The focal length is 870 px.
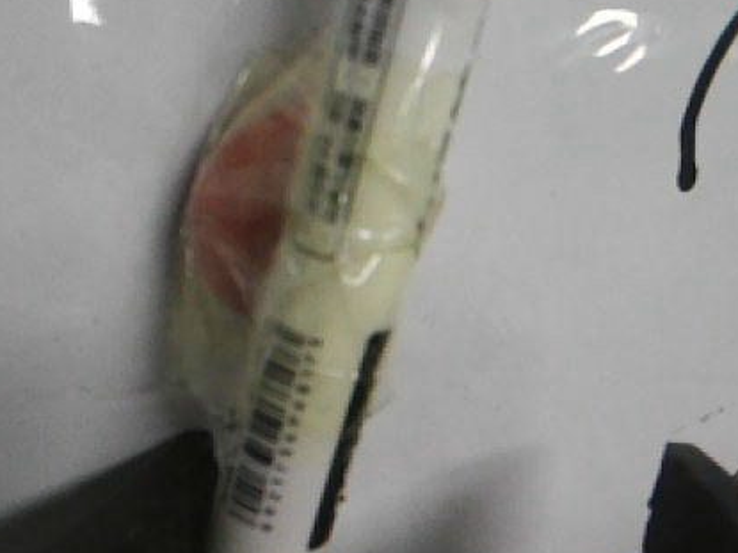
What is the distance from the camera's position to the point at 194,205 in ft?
0.317

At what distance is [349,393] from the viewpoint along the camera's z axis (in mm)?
91

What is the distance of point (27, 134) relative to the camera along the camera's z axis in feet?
0.301

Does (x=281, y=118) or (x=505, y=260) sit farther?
(x=505, y=260)

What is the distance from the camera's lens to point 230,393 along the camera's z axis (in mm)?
102

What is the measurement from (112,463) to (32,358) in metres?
0.017

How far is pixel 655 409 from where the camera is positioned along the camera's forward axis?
13.7 cm

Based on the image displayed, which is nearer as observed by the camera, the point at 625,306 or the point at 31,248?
the point at 31,248

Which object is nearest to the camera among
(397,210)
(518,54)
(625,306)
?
(397,210)

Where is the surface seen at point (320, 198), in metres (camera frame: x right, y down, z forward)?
(-0.005, -0.008, 0.085)

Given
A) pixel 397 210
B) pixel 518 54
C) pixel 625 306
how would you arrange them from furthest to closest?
pixel 625 306
pixel 518 54
pixel 397 210

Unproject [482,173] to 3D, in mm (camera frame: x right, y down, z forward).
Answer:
(14, -13, 110)

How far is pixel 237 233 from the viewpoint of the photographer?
94 mm

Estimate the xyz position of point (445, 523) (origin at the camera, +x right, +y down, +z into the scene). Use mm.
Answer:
(12, 37, 132)

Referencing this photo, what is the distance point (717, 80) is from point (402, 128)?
57 millimetres

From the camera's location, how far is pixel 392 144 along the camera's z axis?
0.272 feet

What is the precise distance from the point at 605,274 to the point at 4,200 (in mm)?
77

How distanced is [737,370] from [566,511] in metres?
0.036

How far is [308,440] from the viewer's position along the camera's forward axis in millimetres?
92

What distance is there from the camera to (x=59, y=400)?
105 millimetres

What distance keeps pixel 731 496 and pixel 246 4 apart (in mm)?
75

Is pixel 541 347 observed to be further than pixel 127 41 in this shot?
Yes

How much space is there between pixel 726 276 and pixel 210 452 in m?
0.080
